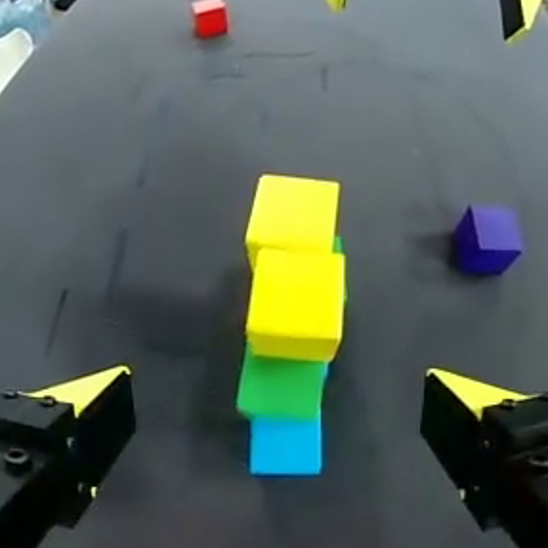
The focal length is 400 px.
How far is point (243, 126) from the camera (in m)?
0.298
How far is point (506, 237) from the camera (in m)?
0.205
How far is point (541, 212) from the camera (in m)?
0.249
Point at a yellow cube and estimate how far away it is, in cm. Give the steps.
Position in the image: (293, 323)
Endpoints: (250, 301), (343, 308)
Span in the image = sqrt((343 - 250)^2 + (308 - 301)^2) = 93 px
True span ≈ 3.0 cm
Distance from the camera = focal length * true span / span in the image = 400 * 3.0 / 93 = 12.9 cm
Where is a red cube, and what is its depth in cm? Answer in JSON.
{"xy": [209, 10], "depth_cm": 34.9}
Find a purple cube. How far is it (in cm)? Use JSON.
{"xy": [489, 247], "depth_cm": 20.3}
